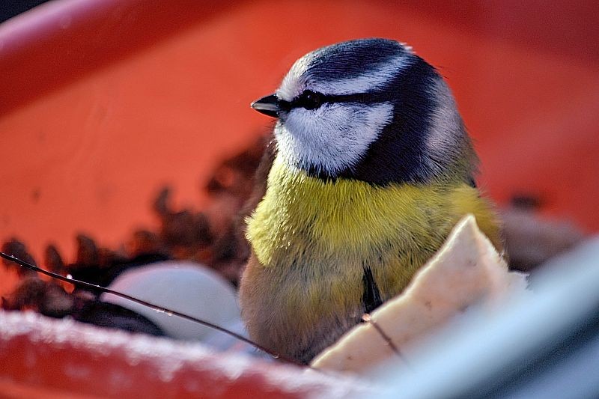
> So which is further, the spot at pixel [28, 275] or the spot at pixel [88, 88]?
spot at pixel [88, 88]
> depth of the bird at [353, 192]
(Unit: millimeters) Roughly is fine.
214
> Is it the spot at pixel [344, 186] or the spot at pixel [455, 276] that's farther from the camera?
spot at pixel [344, 186]
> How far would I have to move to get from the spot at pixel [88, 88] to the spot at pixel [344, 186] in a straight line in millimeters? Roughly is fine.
83
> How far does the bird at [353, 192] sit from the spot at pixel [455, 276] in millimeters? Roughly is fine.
38
